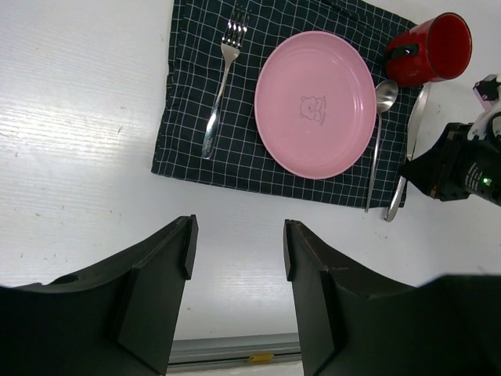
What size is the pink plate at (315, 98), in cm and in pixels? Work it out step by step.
Physical span ≈ 20.0 cm
Opposite edges: (315, 31), (315, 178)
Span in pixels = 178 − 31 = 147 px
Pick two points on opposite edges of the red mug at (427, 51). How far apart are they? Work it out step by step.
Physical span ≈ 8.5 cm
Opposite edges: (416, 26), (441, 81)
Span in pixels = √((441 − 416)² + (81 − 26)²) = 60 px
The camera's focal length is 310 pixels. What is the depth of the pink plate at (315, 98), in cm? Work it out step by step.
Distance from the camera = focal length × physical span / span in pixels = 310 × 20.0 / 147 = 42.2 cm
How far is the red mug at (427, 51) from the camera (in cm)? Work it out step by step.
Distance from the camera = focal length × physical span / span in pixels = 310 × 8.5 / 60 = 43.9 cm
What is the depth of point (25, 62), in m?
0.322
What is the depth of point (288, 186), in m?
0.437
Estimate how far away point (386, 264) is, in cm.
54.1
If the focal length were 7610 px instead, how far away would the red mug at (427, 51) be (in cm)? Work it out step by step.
Distance from the camera = focal length × physical span / span in pixels = 7610 × 8.5 / 60 = 1078.1 cm
